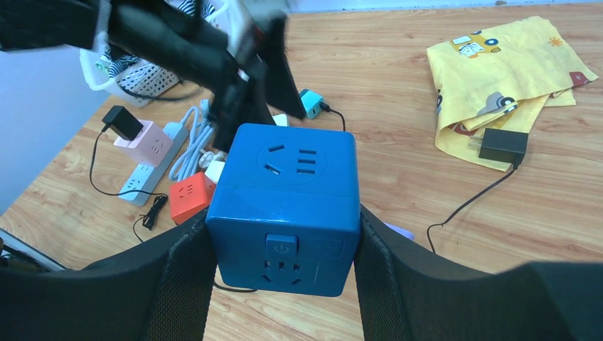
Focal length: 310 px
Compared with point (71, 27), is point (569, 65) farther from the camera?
Yes.
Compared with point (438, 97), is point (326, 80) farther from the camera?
Yes.
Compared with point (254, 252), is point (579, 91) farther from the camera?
Yes.
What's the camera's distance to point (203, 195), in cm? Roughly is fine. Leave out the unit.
44
